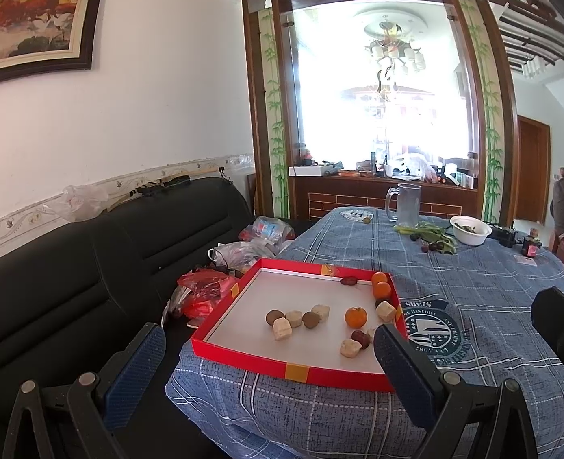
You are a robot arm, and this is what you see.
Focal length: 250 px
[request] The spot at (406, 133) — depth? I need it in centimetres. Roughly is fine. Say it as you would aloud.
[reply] One hundred forty centimetres.
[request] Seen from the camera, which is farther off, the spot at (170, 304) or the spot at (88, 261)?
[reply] The spot at (170, 304).
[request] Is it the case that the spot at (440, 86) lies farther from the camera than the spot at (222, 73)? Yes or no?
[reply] No.
